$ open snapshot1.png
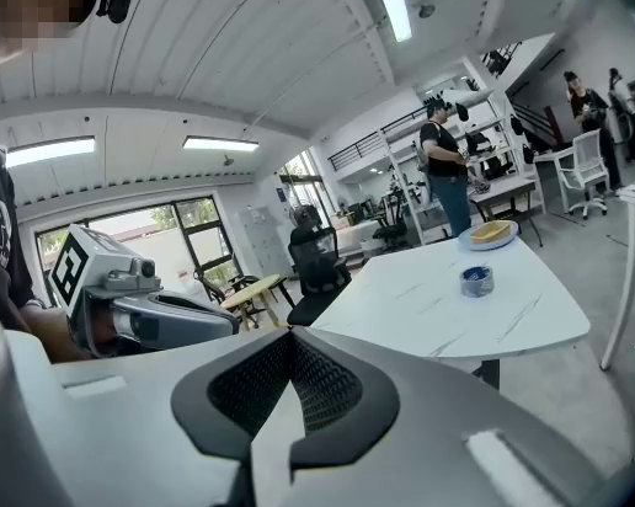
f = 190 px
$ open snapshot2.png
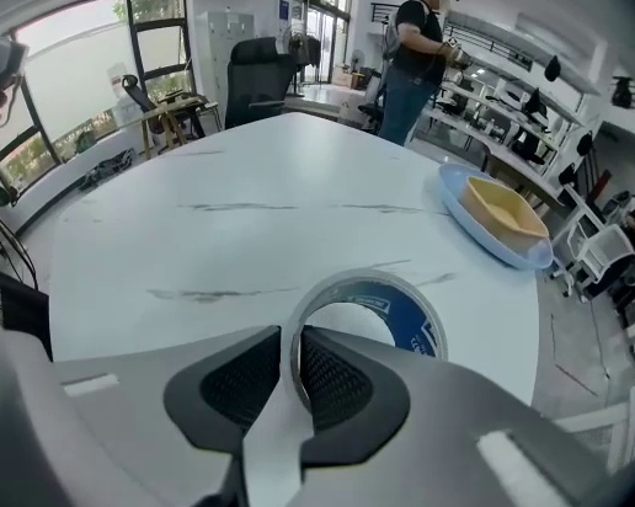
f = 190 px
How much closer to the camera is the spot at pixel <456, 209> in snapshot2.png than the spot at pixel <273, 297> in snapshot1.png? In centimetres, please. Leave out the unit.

309

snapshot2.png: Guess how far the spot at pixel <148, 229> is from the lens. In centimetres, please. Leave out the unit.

18

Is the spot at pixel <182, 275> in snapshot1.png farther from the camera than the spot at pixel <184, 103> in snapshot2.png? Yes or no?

yes

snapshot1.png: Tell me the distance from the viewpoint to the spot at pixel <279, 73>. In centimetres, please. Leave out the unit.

161

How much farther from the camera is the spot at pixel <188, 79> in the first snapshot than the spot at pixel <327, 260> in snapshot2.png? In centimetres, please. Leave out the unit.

91

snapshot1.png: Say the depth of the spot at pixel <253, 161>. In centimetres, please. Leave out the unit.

383

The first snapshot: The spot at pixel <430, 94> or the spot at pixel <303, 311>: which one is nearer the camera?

spot at pixel <303, 311>

